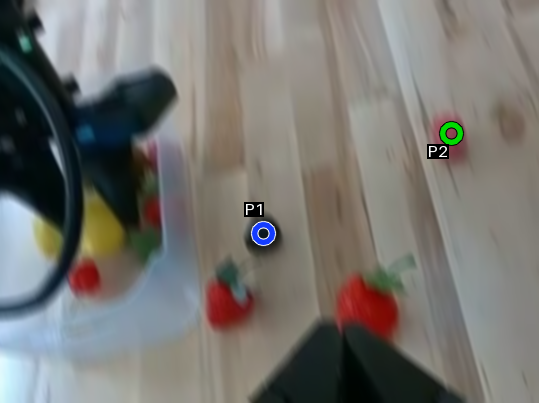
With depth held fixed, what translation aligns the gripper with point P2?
9.1 cm right, 1.7 cm up.
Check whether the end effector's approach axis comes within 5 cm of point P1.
Nope.
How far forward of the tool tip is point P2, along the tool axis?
26.0 cm.
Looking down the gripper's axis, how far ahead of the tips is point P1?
24.1 cm.
